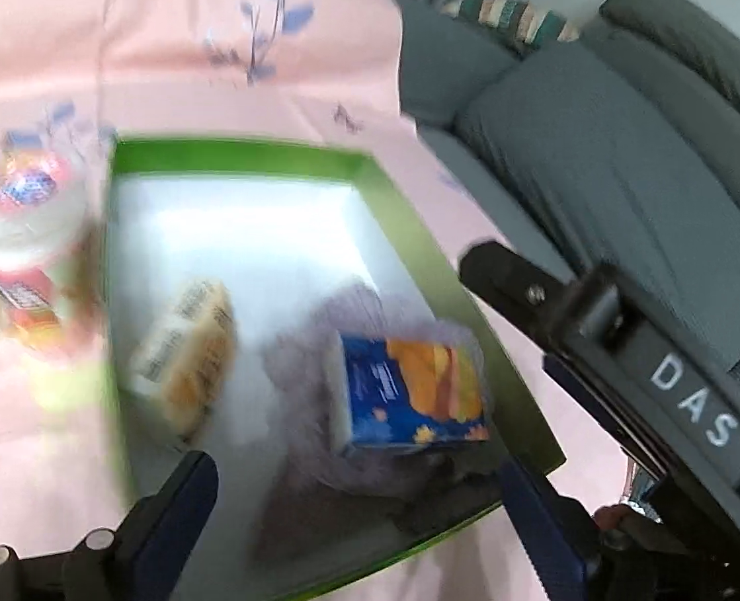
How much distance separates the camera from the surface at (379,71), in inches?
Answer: 23.6 in.
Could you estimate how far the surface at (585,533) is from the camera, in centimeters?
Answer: Maybe 6.5 cm.
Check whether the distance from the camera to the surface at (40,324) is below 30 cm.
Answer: yep
